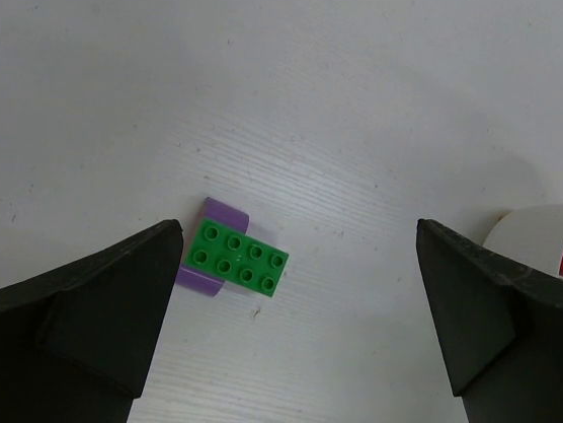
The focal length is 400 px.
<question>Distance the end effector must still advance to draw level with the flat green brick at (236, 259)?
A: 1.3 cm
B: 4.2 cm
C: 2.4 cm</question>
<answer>B</answer>
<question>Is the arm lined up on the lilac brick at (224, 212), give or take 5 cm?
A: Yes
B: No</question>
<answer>B</answer>
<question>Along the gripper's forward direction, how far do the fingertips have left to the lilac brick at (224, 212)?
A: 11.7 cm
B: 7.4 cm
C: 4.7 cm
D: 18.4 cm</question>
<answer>B</answer>
